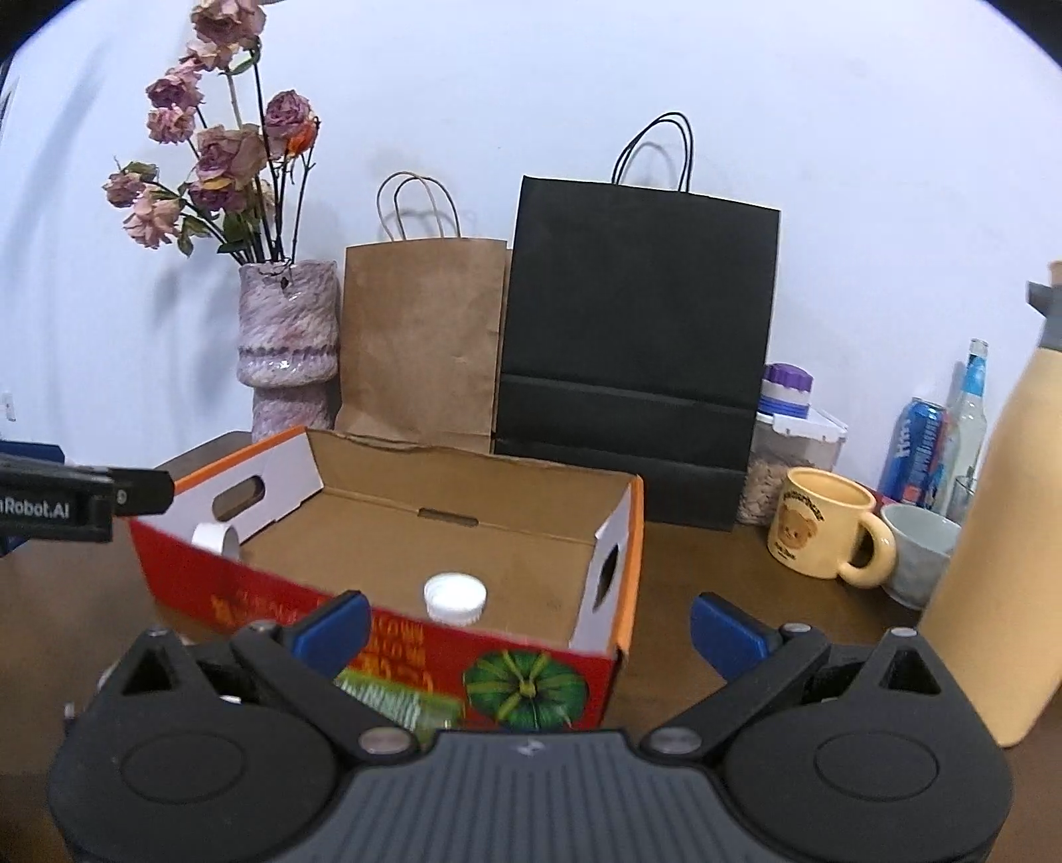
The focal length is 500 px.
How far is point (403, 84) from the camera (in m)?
0.468
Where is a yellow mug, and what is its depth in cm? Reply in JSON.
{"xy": [824, 514], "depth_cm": 38.1}
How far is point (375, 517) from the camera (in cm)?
44.4
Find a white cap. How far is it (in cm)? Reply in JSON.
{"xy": [455, 597], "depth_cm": 31.1}
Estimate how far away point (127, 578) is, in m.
0.294
